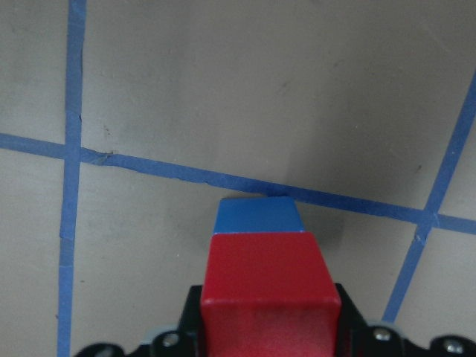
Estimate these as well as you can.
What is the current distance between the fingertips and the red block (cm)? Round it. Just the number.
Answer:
4
